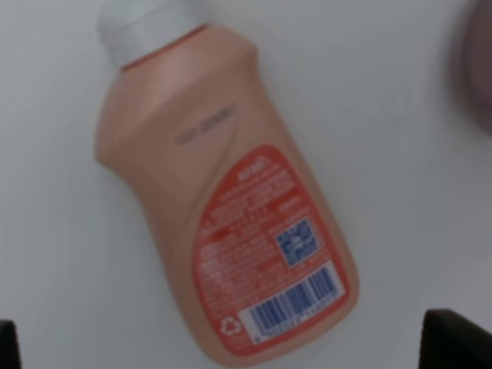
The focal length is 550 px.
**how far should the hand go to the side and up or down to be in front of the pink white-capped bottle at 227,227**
Right: 0.3 cm, up: 1.2 cm.

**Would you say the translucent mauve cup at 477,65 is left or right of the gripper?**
Right.

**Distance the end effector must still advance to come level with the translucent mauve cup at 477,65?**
8.2 cm.

